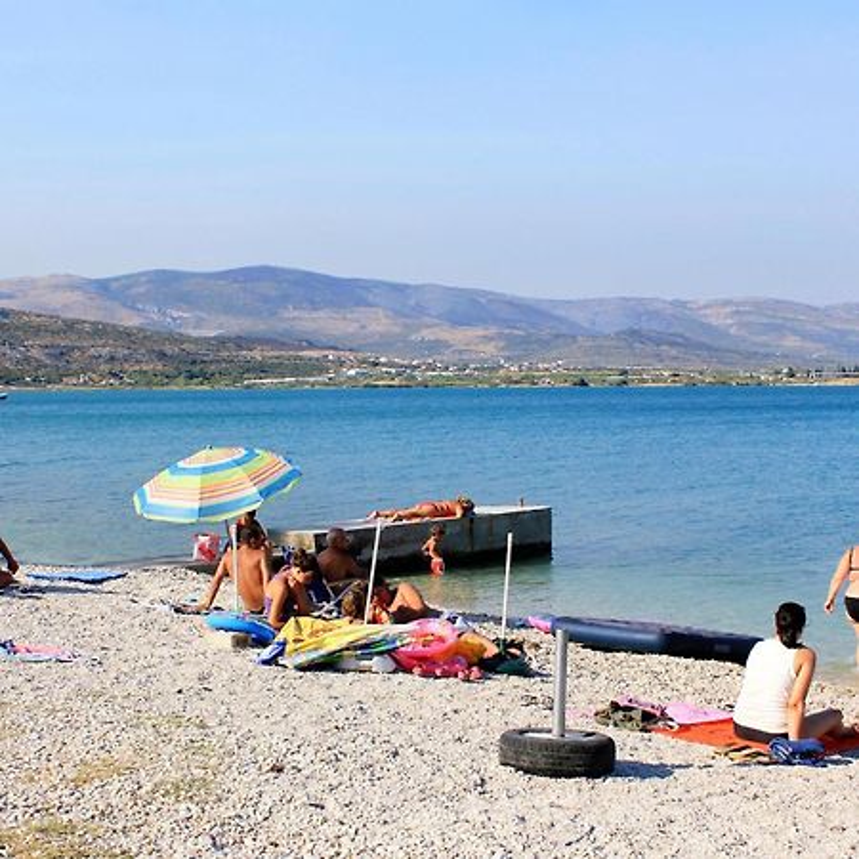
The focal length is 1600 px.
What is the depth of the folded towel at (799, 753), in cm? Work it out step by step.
Opposite edges: (768, 750), (824, 752)
Real size: about 37.8 cm
Size in the image = sqrt((824 - 768)^2 + (752 - 750)^2) = 56 px
Distance from the camera = focal length * real size / size in the image = 1600 * 37.8 / 56 = 1080.0 cm
